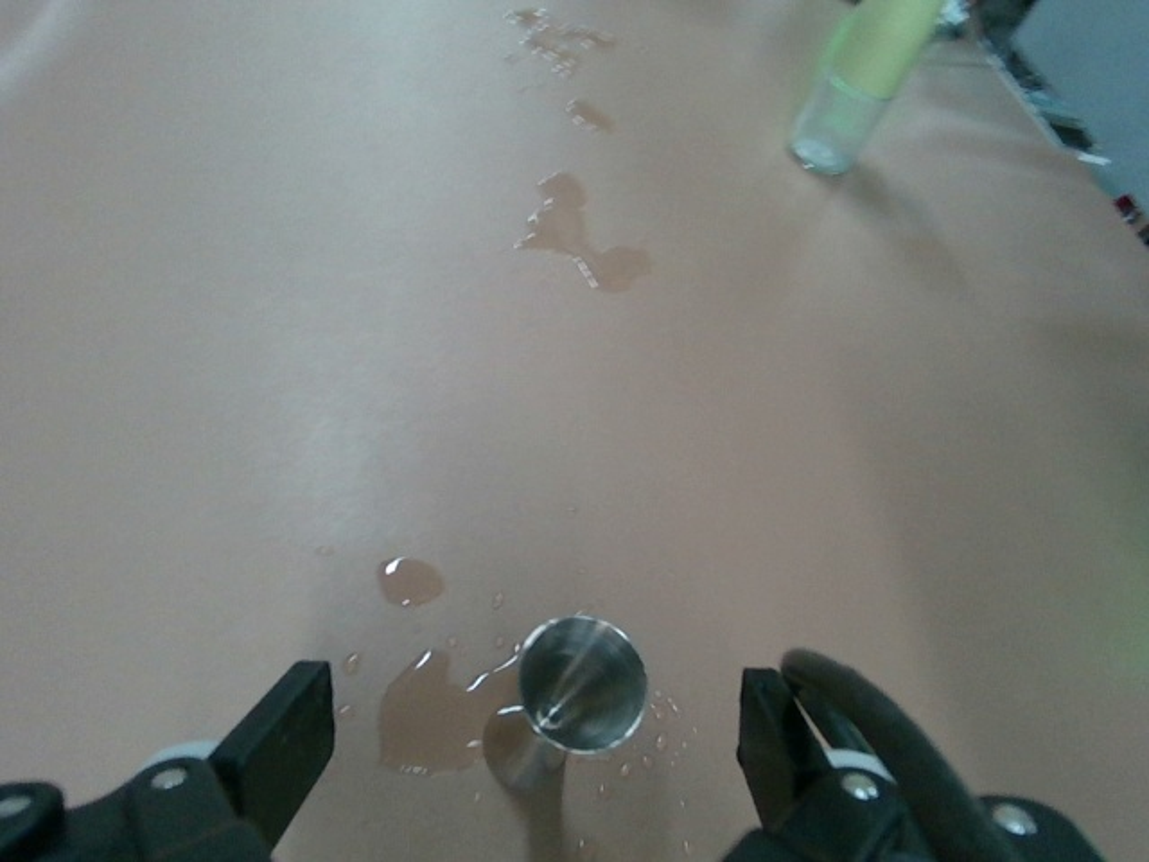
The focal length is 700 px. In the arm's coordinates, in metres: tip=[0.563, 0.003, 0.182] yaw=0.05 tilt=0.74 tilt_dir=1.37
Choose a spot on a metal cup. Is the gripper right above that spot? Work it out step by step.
Metal cup: pixel (575, 690)
Going straight down, the gripper lands at: (469, 816)
Gap right in the image: about 0.031 m
Gap up in the image: about 0.033 m
Image right, in the arm's axes = (cos(yaw), sin(yaw)) = (cos(0.05), sin(0.05)) = (0.999, 0.050)
Image up, in the arm's axes = (-sin(yaw), cos(yaw)) = (-0.050, 0.999)
Move = gap right * image right + gap up * image up = 0.031 * (0.999, 0.050) + 0.033 * (-0.050, 0.999) = (0.029, 0.035) m
Goal = tip + move = (0.563, 0.003) + (0.029, 0.035) = (0.592, 0.038) m
Length of the move = sqrt(0.029^2 + 0.035^2) = 0.045 m
Lined up (within 0.02 m)? 0.045 >= 0.02, so no
